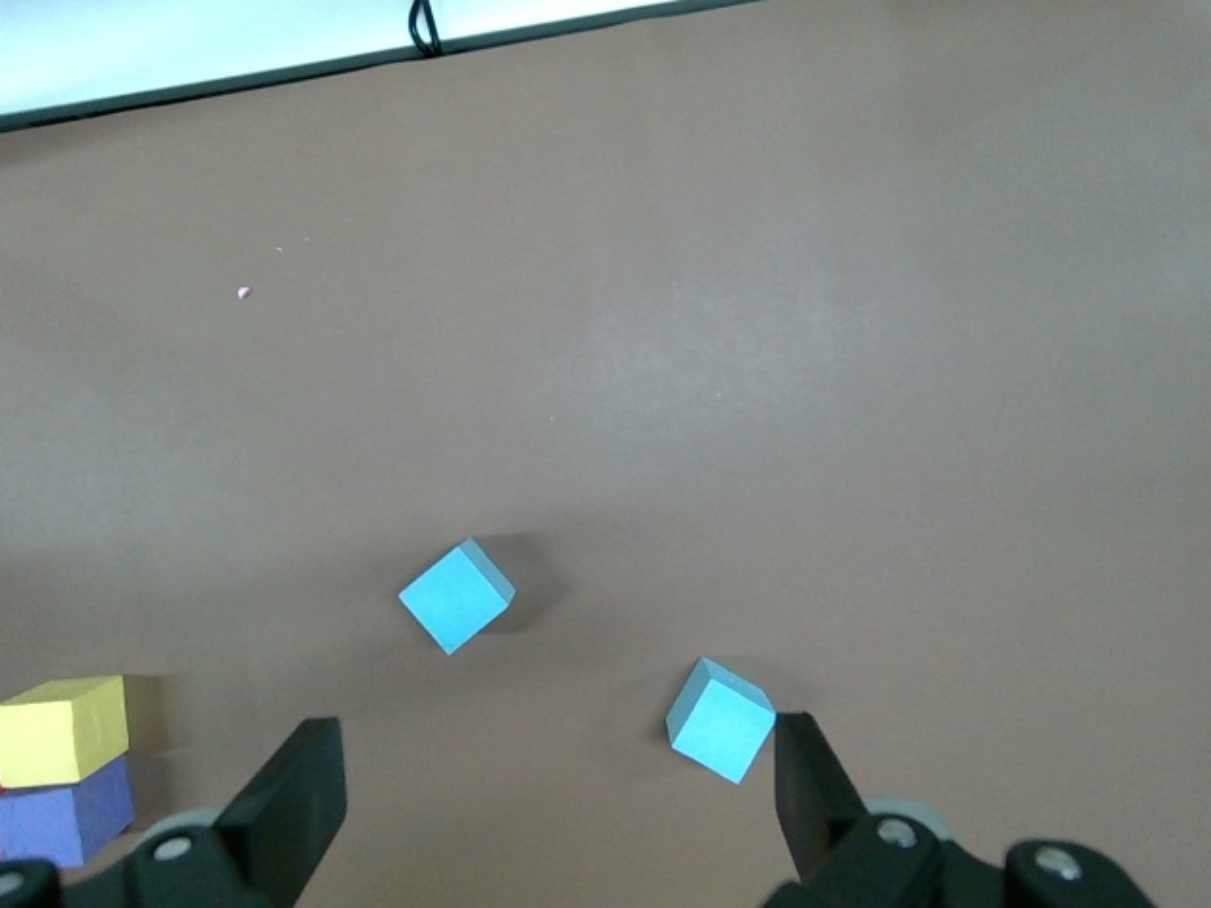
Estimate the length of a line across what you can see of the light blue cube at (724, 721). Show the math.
True span ≈ 7.1 cm
Edges: (679, 696), (761, 743)
Span in the image = √((761 − 679)² + (743 − 696)²) = 95 px
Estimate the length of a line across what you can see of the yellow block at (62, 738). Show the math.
True span ≈ 7.7 cm
Edges: (57, 682), (66, 782)
Span in the image = √((66 − 57)² + (782 − 682)²) = 100 px
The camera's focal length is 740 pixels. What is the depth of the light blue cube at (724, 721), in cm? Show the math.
Distance from the camera = focal length × true span / span in the image = 740 × 7.1 / 95 = 55.3 cm
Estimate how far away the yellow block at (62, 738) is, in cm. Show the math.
Distance from the camera = focal length × true span / span in the image = 740 × 7.7 / 100 = 57.0 cm
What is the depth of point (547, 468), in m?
0.600
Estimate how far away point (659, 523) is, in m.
0.601
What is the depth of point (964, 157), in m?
0.595
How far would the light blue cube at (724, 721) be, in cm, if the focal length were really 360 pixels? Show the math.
Distance from the camera = focal length × true span / span in the image = 360 × 7.1 / 95 = 26.9 cm
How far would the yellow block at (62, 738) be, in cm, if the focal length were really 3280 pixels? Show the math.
Distance from the camera = focal length × true span / span in the image = 3280 × 7.7 / 100 = 252.6 cm
